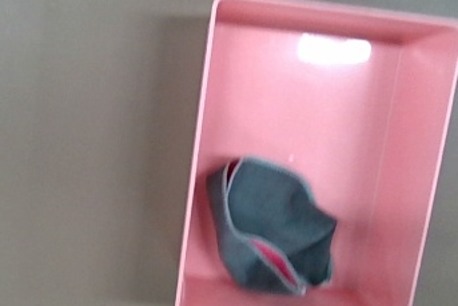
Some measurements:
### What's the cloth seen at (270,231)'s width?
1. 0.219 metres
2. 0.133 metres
2. 0.133 metres

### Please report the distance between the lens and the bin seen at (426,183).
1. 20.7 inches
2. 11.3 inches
1. 20.7 inches

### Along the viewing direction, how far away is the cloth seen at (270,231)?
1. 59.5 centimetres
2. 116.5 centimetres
1. 59.5 centimetres

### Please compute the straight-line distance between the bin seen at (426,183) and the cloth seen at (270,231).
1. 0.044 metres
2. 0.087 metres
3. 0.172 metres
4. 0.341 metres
3. 0.172 metres

